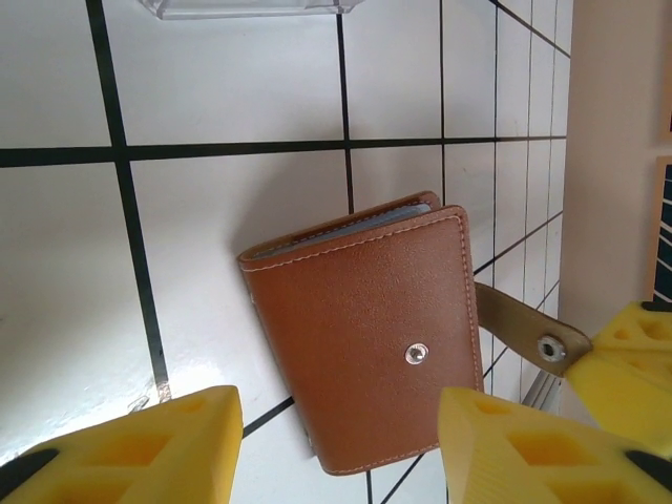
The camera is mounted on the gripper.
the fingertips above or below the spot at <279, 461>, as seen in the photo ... above
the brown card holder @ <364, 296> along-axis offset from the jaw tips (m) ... 0.052
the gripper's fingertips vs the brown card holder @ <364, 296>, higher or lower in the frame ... lower
